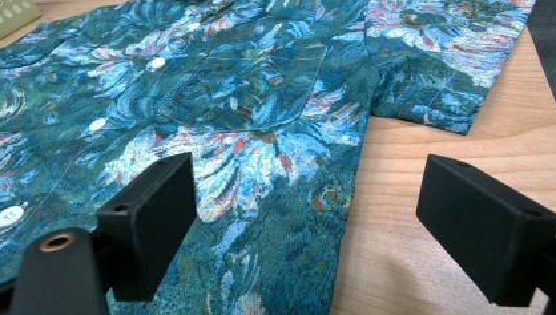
<question>I need to know: is the spot at column 309, row 262 over 11 inches from the camera?</question>
<answer>No.</answer>
<question>Camera-to-spot at column 460, row 35 range?</question>
<answer>8 inches.</answer>
<question>need distance the spot at column 428, row 186 to the spot at column 11, row 184</question>
<answer>9 inches.</answer>
